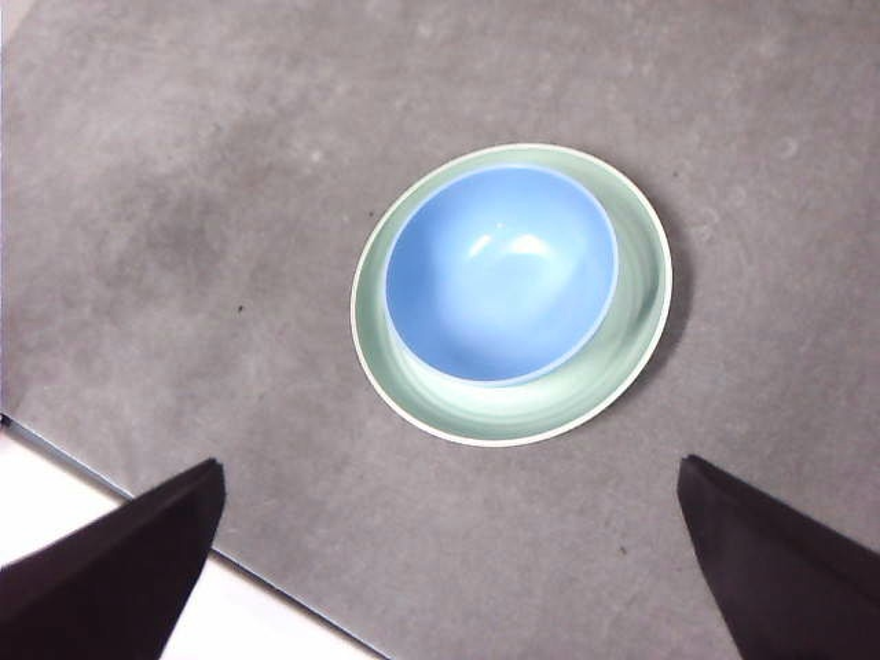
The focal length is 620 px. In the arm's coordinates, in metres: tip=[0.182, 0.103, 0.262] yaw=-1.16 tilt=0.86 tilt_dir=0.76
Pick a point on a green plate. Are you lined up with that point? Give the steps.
Green plate: pixel (459, 411)
Going straight down, the gripper lands at: (613, 560)
Error right in the picture: about -0.082 m
Error up in the picture: about 0.086 m
Picture right, in the arm's axes = (cos(yaw), sin(yaw)) = (cos(-1.16), sin(-1.16)) = (0.399, -0.917)
Picture up, in the arm's axes = (-sin(yaw), cos(yaw)) = (0.917, 0.399)
Move = error right * picture right + error up * picture up = -0.082 * (0.399, -0.917) + 0.086 * (0.917, 0.399) = (0.046, 0.110) m
Target = tip + move = (0.182, 0.103) + (0.046, 0.110) = (0.228, 0.213) m
Length of the move = sqrt(0.046^2 + 0.110^2) = 0.119 m
Lined up (within 0.02 m)? 0.119 >= 0.02, so no
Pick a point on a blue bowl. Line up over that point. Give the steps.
Blue bowl: pixel (502, 267)
Going straight down, the gripper lands at: (613, 560)
Error right in the picture: about -0.053 m
Error up in the picture: about 0.181 m
Picture right, in the arm's axes = (cos(yaw), sin(yaw)) = (cos(-1.16), sin(-1.16)) = (0.399, -0.917)
Picture up, in the arm's axes = (-sin(yaw), cos(yaw)) = (0.917, 0.399)
Move = error right * picture right + error up * picture up = -0.053 * (0.399, -0.917) + 0.181 * (0.917, 0.399) = (0.145, 0.121) m
Target = tip + move = (0.182, 0.103) + (0.145, 0.121) = (0.327, 0.224) m
Length of the move = sqrt(0.145^2 + 0.121^2) = 0.189 m
Lined up already (within 0.02 m)? 0.189 >= 0.02, so no
